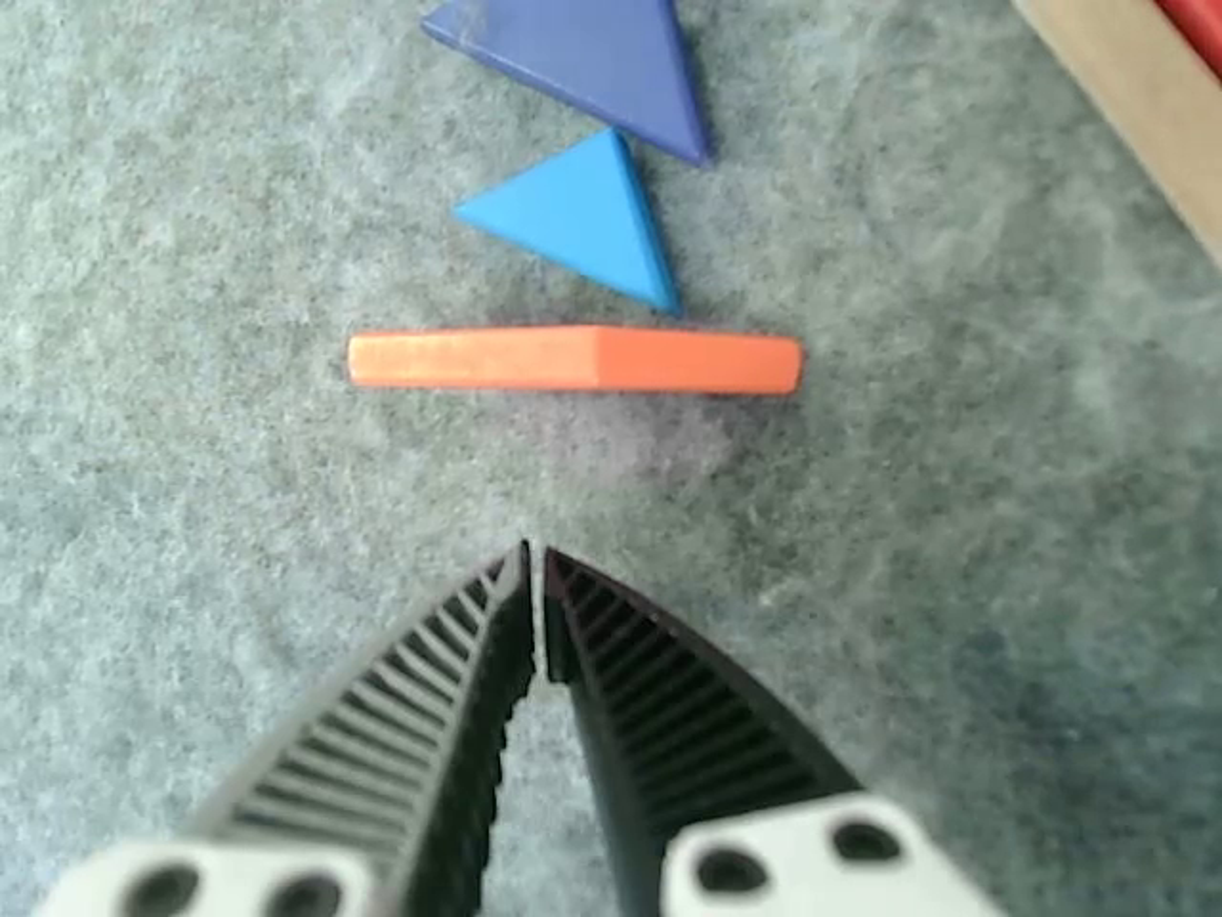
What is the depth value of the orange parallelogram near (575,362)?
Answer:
13.7 cm
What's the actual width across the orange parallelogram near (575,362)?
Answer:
1.0 cm
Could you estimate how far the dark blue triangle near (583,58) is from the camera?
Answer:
16.6 cm
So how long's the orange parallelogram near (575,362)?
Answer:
8.4 cm
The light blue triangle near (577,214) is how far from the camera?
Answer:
16.6 cm
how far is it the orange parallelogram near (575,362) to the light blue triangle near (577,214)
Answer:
4.3 cm
